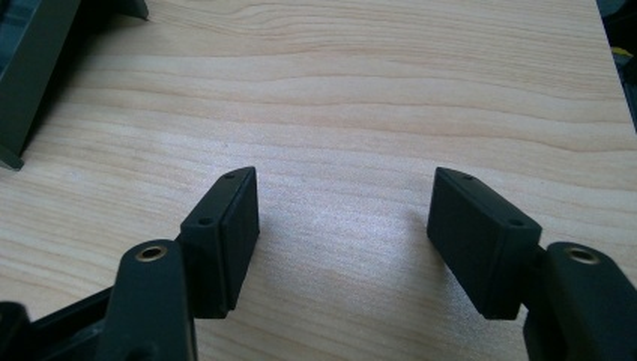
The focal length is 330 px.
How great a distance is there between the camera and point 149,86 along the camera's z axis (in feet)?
0.456

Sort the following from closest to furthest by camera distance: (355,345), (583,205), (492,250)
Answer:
1. (492,250)
2. (355,345)
3. (583,205)

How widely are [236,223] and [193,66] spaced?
10.0cm

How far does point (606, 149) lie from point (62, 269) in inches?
7.66

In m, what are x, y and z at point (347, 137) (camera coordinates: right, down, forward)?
(0.011, -0.016, 0.126)

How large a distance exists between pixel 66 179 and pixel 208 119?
54mm

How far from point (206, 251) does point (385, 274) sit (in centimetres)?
5.8

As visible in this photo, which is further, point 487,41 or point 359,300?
point 487,41

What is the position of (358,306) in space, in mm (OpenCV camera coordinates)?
(12, 37, 96)

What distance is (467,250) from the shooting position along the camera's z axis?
0.077m

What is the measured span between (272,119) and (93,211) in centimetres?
7.1

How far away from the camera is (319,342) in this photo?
92 mm

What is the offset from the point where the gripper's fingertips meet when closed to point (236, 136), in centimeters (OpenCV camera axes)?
(-4.0, -2.4, 1.4)

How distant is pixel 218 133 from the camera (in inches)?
5.00

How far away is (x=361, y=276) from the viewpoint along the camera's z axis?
101 mm

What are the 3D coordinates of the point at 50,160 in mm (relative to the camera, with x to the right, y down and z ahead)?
(-100, -7, 121)

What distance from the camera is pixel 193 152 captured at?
4.83 inches

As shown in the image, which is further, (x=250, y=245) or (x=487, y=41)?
(x=487, y=41)

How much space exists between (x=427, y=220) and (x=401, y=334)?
0.122ft

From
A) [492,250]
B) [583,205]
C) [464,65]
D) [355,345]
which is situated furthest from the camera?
[464,65]

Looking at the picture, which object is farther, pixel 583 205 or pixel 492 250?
pixel 583 205

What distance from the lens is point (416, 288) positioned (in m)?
0.099

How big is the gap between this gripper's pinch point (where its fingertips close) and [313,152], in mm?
22

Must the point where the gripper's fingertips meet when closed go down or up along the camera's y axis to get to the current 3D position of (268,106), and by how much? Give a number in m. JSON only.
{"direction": "up", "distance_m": 0.037}

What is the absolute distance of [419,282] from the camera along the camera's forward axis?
100mm

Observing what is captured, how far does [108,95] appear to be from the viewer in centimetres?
13.6

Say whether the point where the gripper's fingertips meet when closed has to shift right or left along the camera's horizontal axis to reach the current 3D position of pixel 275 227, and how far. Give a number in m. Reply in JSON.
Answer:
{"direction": "left", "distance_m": 0.023}
